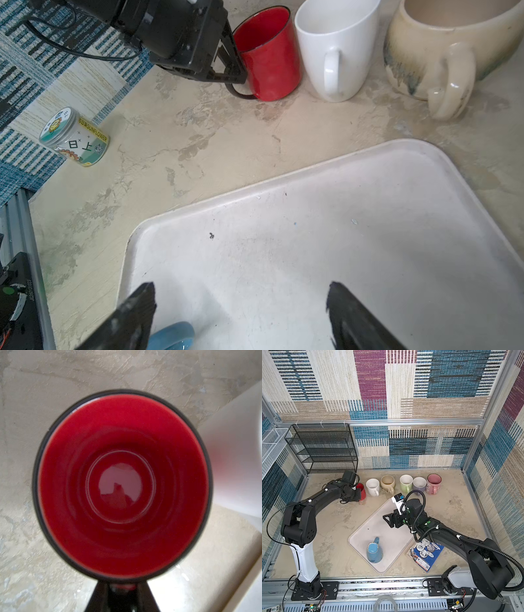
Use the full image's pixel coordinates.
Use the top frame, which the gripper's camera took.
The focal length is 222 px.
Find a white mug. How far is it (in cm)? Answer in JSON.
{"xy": [336, 45], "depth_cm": 21.7}
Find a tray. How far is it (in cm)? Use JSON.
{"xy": [356, 216], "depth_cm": 22.0}
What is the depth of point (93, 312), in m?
0.29
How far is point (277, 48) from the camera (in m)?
0.27
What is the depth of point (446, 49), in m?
0.18
